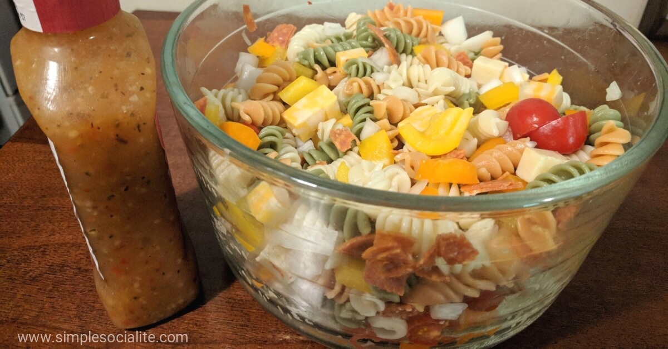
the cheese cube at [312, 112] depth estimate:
35 centimetres
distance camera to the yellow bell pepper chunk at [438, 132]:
33 centimetres
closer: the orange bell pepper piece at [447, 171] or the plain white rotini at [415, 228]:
the plain white rotini
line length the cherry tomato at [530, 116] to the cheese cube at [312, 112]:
11 centimetres
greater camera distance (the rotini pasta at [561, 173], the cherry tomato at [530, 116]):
the cherry tomato
